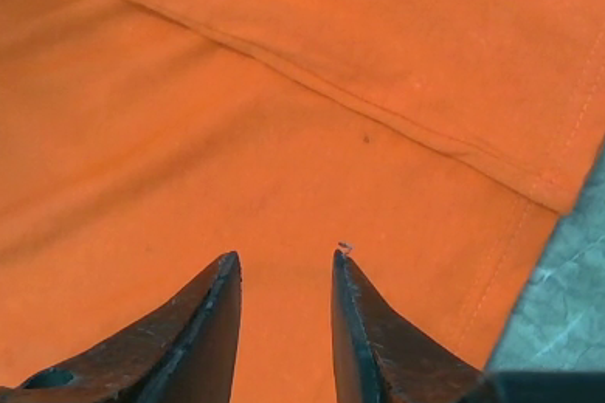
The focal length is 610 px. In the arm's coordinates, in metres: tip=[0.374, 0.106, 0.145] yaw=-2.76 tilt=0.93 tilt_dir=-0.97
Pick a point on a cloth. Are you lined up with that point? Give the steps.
Cloth: at (109, 56)
Going straight down, the gripper lands at: (377, 241)
Offset right in the image ~ -0.138 m
Offset up in the image ~ 0.092 m
Image right, in the arm's axes = (cos(yaw), sin(yaw)) = (cos(-2.76), sin(-2.76)) = (-0.928, -0.372)
Image up, in the arm's axes = (-sin(yaw), cos(yaw)) = (0.372, -0.928)
Move = offset right * image right + offset up * image up = -0.138 * (-0.928, -0.372) + 0.092 * (0.372, -0.928) = (0.162, -0.034) m
Goal = tip + move = (0.374, 0.106) + (0.162, -0.034) = (0.536, 0.072) m
Length of the move = sqrt(0.162**2 + (-0.034)**2) = 0.166 m
Lined up (within 0.02 m)? 0.166 >= 0.02, so no
